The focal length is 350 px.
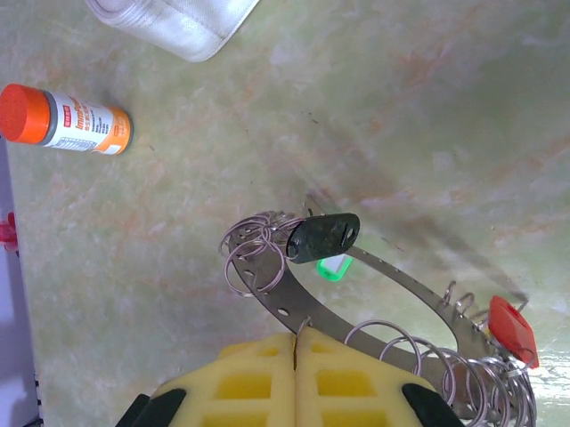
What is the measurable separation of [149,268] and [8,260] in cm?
37.1

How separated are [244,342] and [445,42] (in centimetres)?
29.9

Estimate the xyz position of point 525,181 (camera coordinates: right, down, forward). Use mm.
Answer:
(152, -21, 220)

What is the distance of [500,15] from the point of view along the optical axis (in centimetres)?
22.3

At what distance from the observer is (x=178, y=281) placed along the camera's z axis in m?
0.366

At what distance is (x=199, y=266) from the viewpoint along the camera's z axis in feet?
1.152

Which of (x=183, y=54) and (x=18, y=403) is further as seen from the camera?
(x=18, y=403)

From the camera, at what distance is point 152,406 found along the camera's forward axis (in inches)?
2.33

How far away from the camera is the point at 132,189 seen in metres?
0.394

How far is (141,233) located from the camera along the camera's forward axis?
1.279 ft

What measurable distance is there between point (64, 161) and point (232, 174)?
275 mm

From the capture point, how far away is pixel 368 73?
264mm

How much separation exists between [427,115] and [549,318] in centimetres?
15.5

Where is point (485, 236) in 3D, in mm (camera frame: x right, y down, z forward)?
(134, 15, 232)

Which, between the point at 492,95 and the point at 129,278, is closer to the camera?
the point at 492,95

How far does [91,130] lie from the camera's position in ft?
1.129

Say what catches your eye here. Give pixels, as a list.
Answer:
- keyring [401, 278]

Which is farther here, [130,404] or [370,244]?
[130,404]
